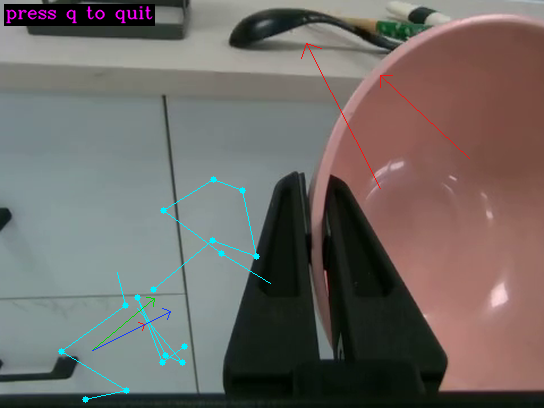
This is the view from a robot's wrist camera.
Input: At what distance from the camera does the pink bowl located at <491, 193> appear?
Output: 15.4 cm.
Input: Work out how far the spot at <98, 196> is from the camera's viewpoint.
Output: Around 30.0 cm.
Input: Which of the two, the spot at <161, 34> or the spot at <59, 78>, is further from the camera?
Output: The spot at <161, 34> is the farther one.
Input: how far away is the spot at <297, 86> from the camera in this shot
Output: Roughly 23.9 cm from the viewpoint.
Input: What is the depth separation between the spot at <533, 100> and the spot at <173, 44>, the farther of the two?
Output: 14.9 cm behind.
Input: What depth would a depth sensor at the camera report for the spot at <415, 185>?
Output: Somewhere near 15.5 cm.
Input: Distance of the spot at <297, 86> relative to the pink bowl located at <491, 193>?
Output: Around 13.5 cm.
